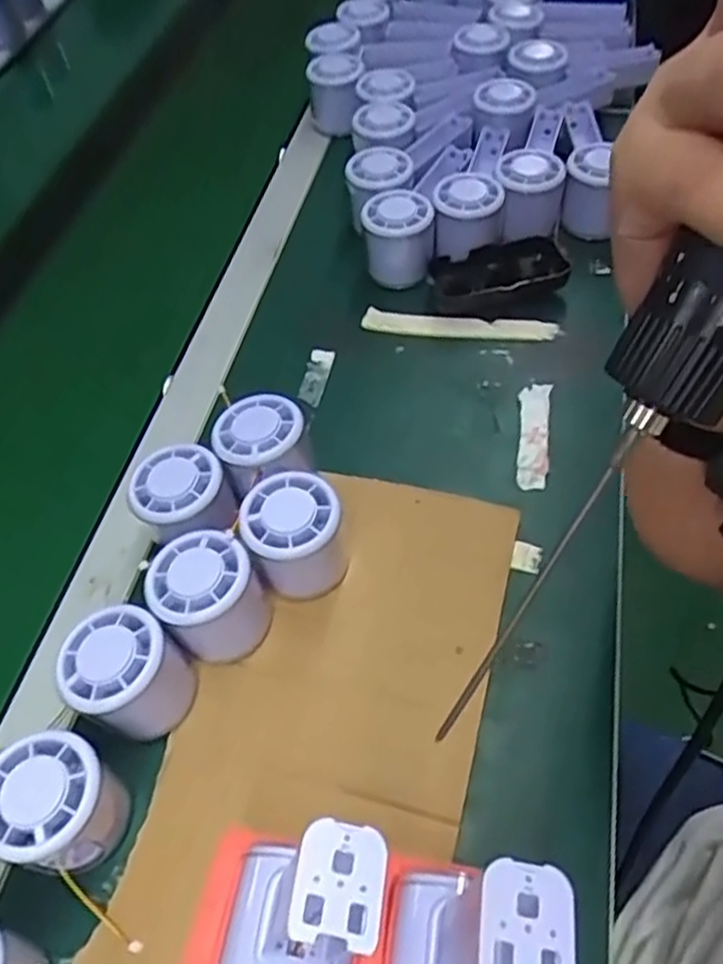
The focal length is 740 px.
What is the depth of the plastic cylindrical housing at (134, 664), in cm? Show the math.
Endpoints: (64, 640), (194, 701)
Real size ≈ 7.8 cm
Size in the image = sqrt((194 - 64)^2 + (701 - 640)^2) = 144 px
Distance from the camera = focal length * real size / size in the image = 740 * 7.8 / 144 = 40.1 cm
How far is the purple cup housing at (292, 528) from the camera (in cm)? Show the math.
Endpoints: (295, 471), (295, 600)
Real size ≈ 7.7 cm
Size in the image = 600 - 471 = 129 px
Distance from the camera = focal length * real size / size in the image = 740 * 7.7 / 129 = 44.2 cm
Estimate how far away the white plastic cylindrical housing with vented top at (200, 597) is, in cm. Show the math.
Endpoints: (207, 530), (207, 663)
Real size ≈ 7.6 cm
Size in the image = 663 - 530 = 133 px
Distance from the camera = focal length * real size / size in the image = 740 * 7.6 / 133 = 42.3 cm
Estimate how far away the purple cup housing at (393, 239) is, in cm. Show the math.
Endpoints: (397, 189), (397, 290)
Real size ≈ 8.3 cm
Size in the image = 290 - 189 = 101 px
Distance from the camera = focal length * real size / size in the image = 740 * 8.3 / 101 = 60.8 cm
